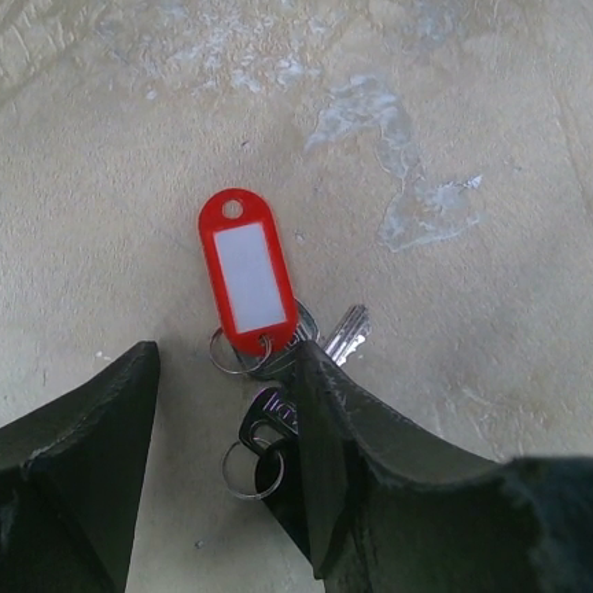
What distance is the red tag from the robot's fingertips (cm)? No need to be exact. 2 cm
